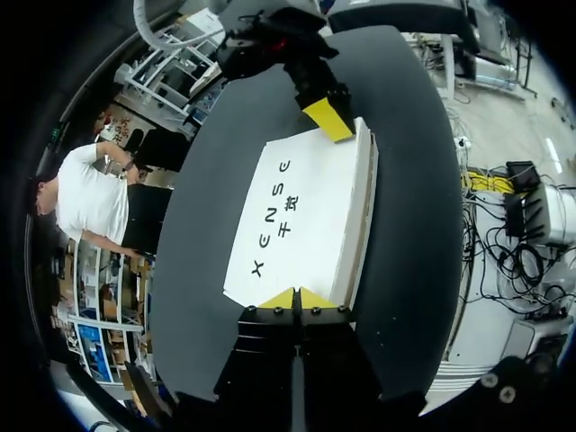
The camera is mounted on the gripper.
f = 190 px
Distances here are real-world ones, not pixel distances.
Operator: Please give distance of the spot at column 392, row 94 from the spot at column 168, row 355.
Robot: 77.0 centimeters.
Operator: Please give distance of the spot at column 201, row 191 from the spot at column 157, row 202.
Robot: 88.3 centimeters.
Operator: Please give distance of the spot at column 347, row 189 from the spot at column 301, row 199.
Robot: 4.4 centimeters.
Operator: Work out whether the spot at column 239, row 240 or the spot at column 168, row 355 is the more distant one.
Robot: The spot at column 168, row 355.
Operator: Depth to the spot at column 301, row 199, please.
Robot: 16.5 centimeters.
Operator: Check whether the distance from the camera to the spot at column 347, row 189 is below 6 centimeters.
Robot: No.
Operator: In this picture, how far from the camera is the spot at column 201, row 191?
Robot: 40.7 centimeters.
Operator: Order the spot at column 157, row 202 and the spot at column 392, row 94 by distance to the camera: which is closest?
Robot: The spot at column 392, row 94.
